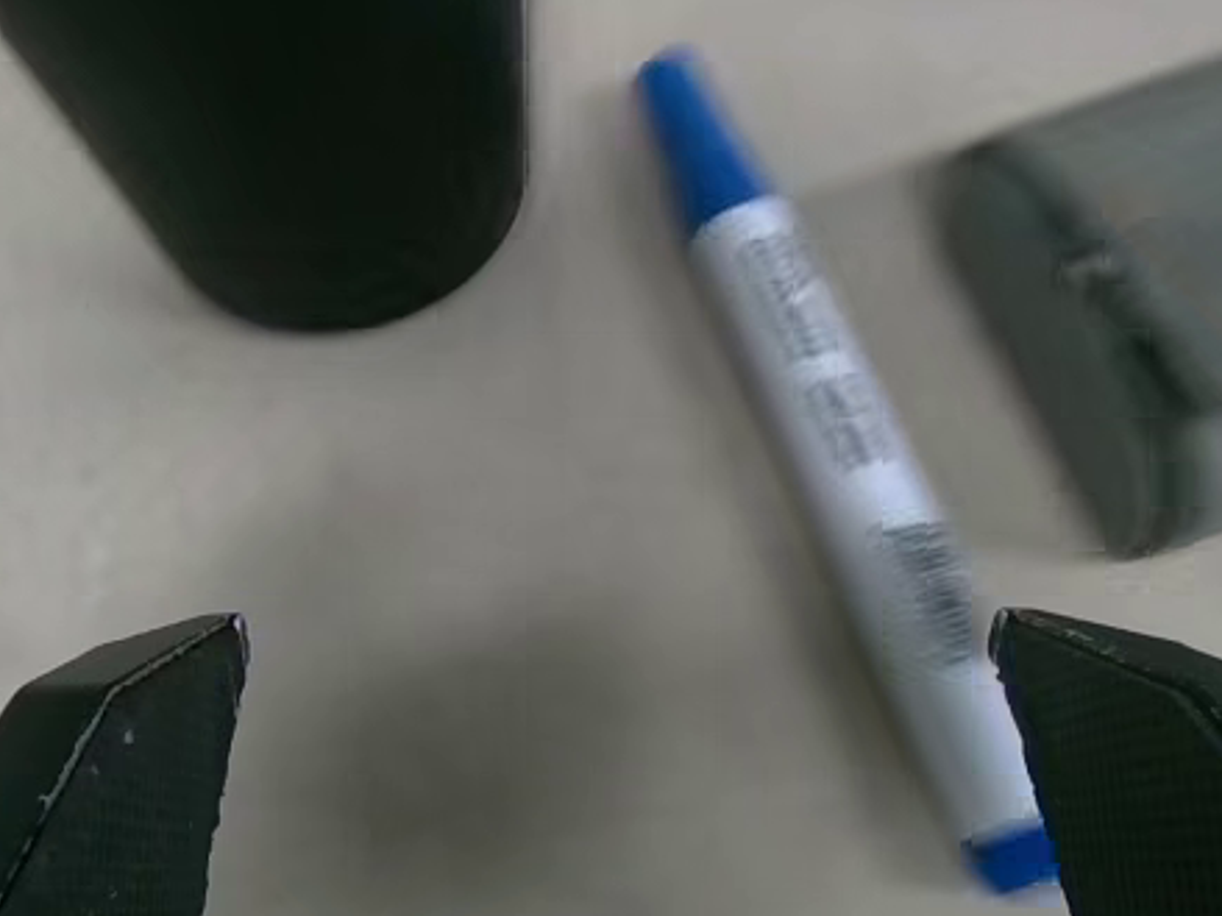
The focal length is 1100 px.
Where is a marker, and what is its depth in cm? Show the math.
Location: (847, 458)
Edges: (798, 495), (910, 444)
Span in the image = √((910 − 798)² + (495 − 444)²) = 123 px
Physical span ≈ 1.6 cm
Distance from the camera = focal length × physical span / span in the image = 1100 × 1.6 / 123 = 14.3 cm
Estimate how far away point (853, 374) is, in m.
0.148
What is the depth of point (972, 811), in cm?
12.5
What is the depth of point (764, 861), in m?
0.138
